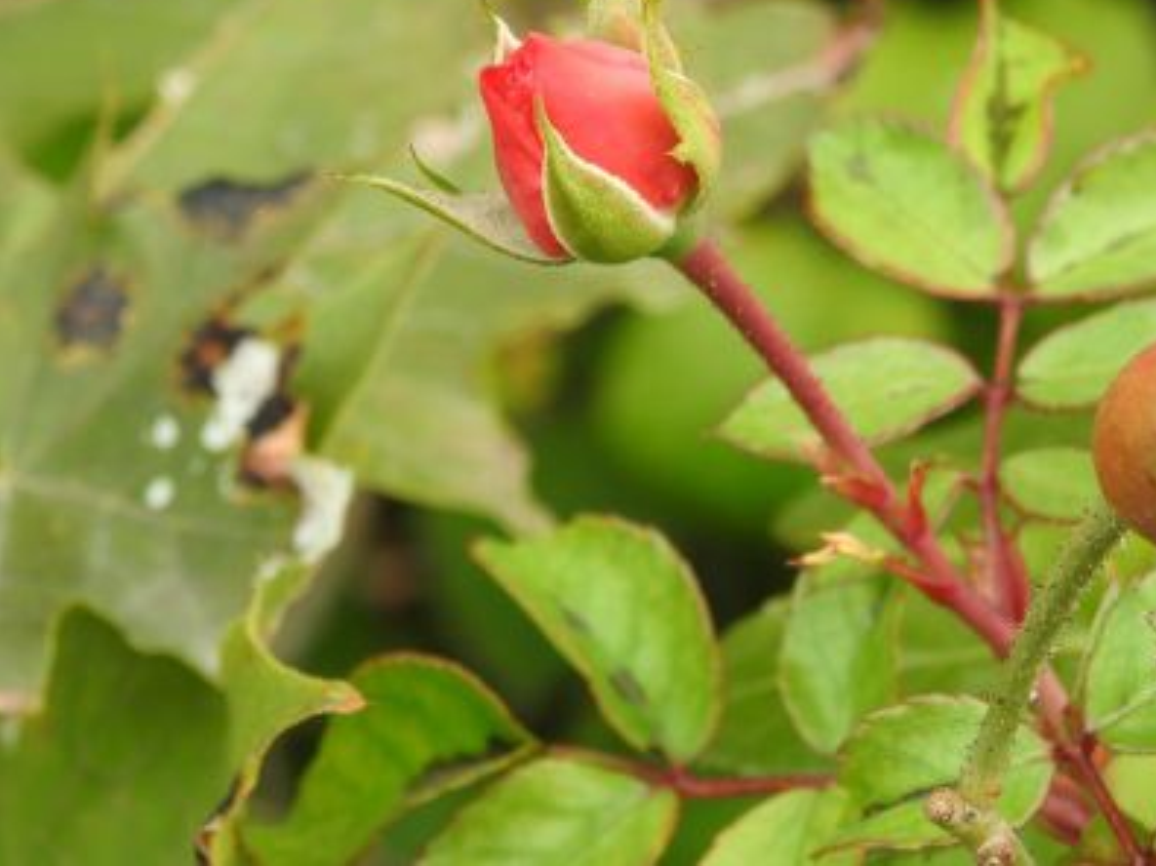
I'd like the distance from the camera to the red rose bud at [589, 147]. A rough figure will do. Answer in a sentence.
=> The red rose bud at [589, 147] lies at roughly 30 centimeters from the camera.
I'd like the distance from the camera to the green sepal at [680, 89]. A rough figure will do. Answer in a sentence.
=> The green sepal at [680, 89] lies at roughly 30 centimeters from the camera.
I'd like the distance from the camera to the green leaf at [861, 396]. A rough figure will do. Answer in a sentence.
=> The green leaf at [861, 396] lies at roughly 35 centimeters from the camera.
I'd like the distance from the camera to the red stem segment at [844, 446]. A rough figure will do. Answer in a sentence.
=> The red stem segment at [844, 446] lies at roughly 32 centimeters from the camera.
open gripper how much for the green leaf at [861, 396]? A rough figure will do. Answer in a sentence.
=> The true width of the green leaf at [861, 396] is 1 centimeter.
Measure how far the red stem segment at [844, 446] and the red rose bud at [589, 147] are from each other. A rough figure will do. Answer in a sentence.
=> As the crow flies, the red stem segment at [844, 446] to the red rose bud at [589, 147] is 4 centimeters.
